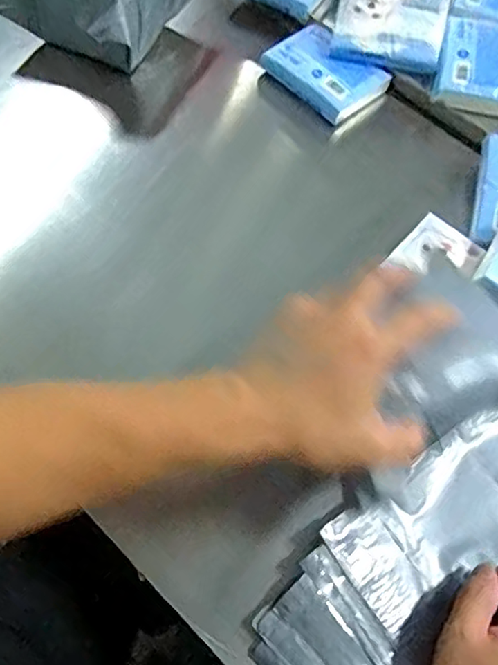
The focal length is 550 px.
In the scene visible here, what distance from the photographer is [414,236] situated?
53.0 centimetres

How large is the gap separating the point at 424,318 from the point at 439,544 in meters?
0.185

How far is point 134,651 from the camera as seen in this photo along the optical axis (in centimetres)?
46.5

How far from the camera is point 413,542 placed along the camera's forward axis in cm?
40.3

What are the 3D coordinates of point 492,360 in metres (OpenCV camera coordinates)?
(0.160, 0.020, 0.363)

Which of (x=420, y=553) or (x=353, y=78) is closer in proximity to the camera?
(x=420, y=553)

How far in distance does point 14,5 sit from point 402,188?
0.449 m

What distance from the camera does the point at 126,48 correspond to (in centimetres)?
59.6

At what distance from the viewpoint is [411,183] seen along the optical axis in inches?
23.51

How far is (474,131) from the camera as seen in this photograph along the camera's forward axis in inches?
23.90

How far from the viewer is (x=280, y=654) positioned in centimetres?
36.6

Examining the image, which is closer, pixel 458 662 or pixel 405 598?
pixel 458 662

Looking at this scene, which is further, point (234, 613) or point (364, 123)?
point (364, 123)

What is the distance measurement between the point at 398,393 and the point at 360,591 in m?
0.156

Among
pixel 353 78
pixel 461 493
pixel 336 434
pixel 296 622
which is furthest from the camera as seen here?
pixel 353 78

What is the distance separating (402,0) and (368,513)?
53.8cm

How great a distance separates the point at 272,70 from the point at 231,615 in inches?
21.79

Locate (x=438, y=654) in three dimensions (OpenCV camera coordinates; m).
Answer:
(0.123, 0.209, 0.340)

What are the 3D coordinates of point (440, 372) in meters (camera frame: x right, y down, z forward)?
(0.121, 0.027, 0.347)

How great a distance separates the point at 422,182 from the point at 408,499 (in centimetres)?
34.4

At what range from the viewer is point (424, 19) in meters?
0.616

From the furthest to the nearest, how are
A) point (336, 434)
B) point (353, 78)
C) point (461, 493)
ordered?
point (353, 78) > point (461, 493) > point (336, 434)

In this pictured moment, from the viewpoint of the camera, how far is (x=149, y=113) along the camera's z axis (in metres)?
0.674
